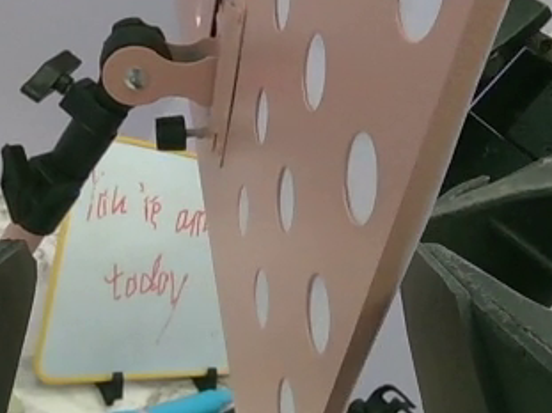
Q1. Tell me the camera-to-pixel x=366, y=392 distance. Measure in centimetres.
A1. 96.0

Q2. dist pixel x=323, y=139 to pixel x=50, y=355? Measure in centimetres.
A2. 67.4

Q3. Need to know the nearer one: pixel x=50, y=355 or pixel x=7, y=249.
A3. pixel x=7, y=249

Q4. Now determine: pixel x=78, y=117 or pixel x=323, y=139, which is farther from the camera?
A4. pixel x=78, y=117

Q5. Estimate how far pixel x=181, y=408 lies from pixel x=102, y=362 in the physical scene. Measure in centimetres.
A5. 11.3

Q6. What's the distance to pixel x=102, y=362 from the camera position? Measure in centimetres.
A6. 79.9

